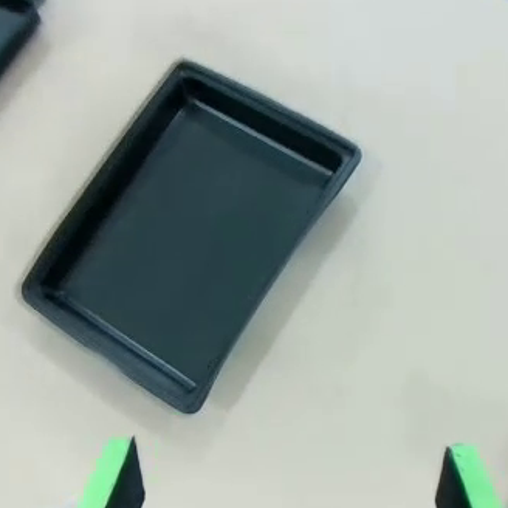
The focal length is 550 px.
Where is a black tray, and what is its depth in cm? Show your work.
Position in the image: (155, 270)
Edge pixels: (104, 355), (269, 100)
Apparent size = sqrt((269 - 104)^2 + (355 - 100)^2) = 304 px
Real size ≈ 18.7 cm
Depth = focal length * real size / apparent size = 550 * 18.7 / 304 = 33.8 cm
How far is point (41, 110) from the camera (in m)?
0.376
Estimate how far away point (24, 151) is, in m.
0.371
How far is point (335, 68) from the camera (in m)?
0.370
